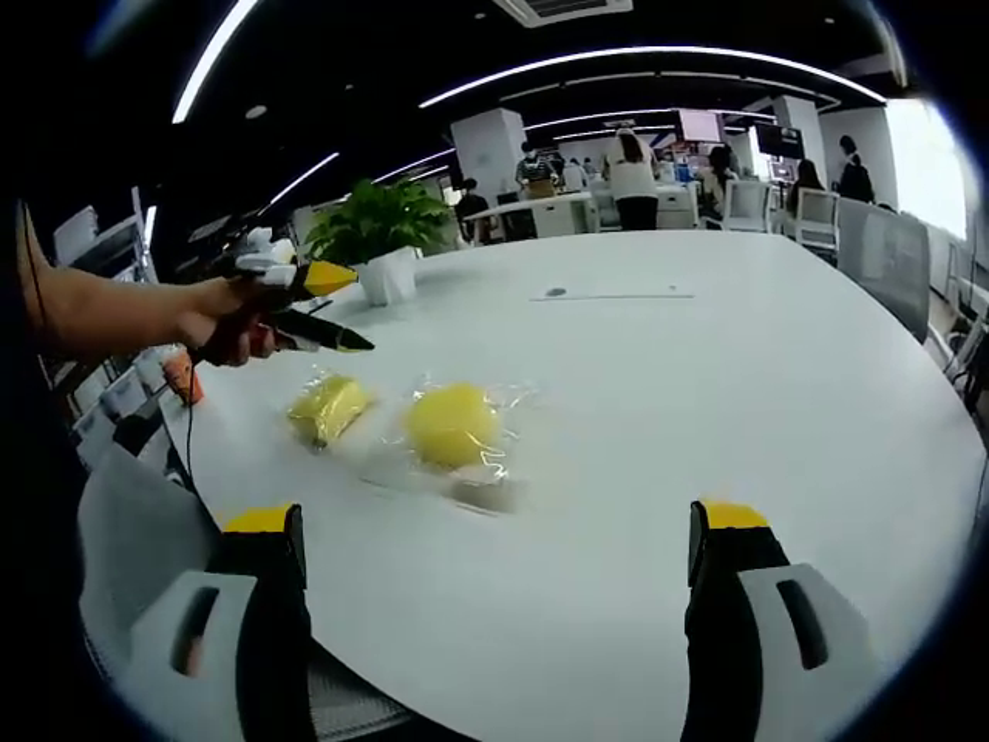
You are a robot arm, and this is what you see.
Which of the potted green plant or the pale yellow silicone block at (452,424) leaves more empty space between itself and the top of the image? The pale yellow silicone block.
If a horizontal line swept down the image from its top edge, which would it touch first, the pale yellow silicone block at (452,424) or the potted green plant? The potted green plant.
